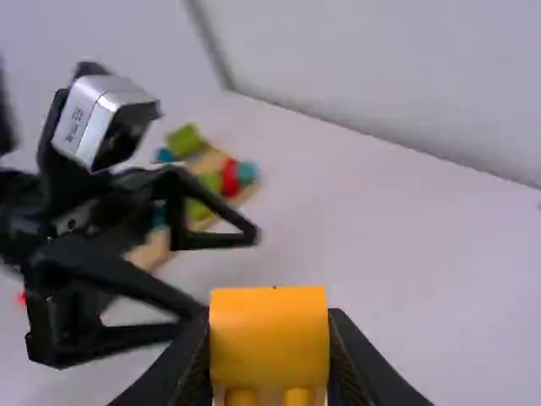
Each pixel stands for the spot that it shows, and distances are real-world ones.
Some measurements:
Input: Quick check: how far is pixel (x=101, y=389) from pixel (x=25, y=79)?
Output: 22.6 inches
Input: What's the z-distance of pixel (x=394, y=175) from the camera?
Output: 17.8 inches
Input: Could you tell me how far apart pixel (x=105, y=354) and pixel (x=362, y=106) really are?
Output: 19.8 inches
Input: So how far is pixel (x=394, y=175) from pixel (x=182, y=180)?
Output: 12.5 inches
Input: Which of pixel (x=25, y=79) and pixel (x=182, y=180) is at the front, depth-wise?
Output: Pixel (x=182, y=180)
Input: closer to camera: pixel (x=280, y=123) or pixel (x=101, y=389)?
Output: Pixel (x=101, y=389)
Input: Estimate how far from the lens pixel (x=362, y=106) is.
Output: 21.3 inches
